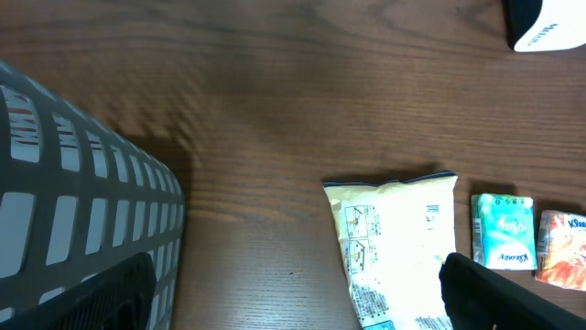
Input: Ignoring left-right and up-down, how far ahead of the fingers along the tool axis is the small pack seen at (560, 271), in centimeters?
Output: Still 14.6 centimeters.
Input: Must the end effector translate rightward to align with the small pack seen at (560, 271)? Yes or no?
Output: Yes.
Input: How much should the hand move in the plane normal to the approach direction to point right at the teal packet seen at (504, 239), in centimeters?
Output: It's 20.7 centimeters to the right and 12.2 centimeters down in the gripper's frame.
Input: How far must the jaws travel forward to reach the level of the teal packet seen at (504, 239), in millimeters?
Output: Close to 159 millimeters.
